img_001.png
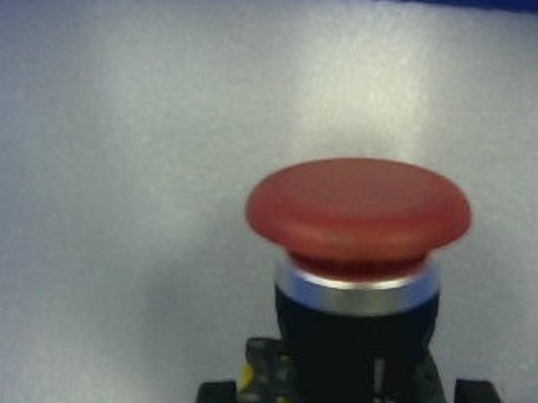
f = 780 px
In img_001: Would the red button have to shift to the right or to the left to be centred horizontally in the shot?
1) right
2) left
2
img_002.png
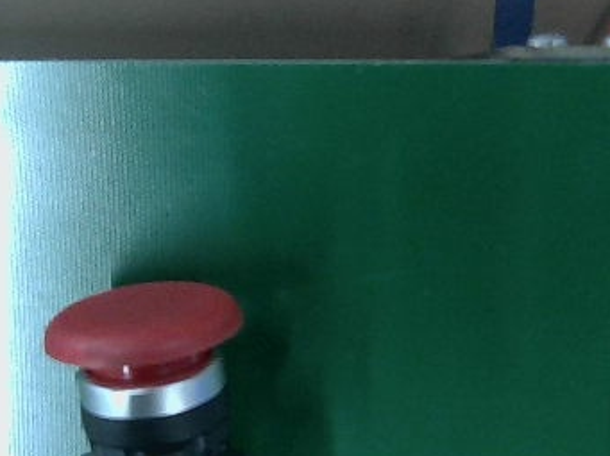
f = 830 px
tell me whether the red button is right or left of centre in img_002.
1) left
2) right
1
